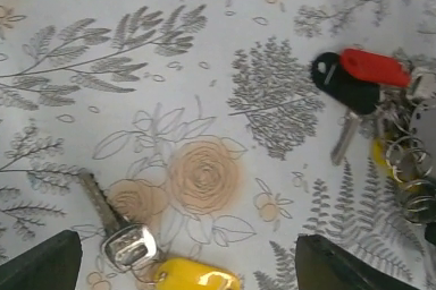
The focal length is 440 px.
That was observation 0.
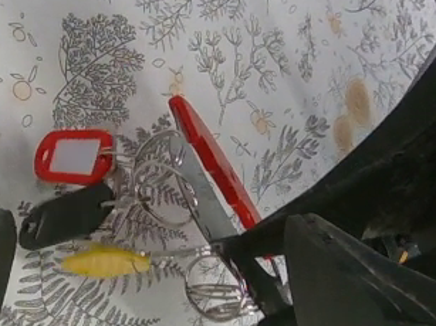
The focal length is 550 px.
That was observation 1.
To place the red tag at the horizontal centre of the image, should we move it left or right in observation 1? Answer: right
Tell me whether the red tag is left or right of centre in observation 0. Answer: right
